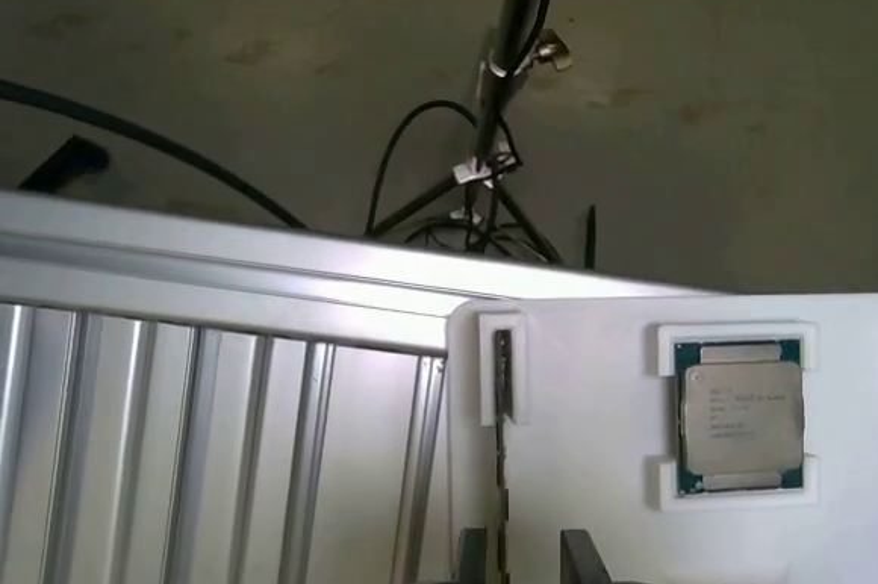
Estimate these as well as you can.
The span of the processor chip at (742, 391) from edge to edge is 4 cm.
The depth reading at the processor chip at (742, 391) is 20 cm.
